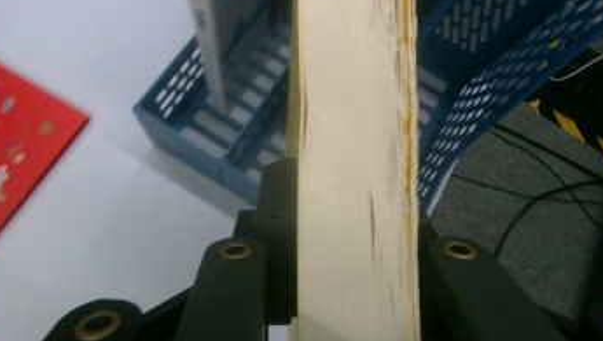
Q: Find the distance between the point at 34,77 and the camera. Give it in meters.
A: 0.381 m.
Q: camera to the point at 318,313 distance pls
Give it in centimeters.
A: 6.2 cm.
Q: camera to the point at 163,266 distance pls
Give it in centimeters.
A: 35.9 cm.
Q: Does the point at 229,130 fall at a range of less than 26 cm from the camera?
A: No.
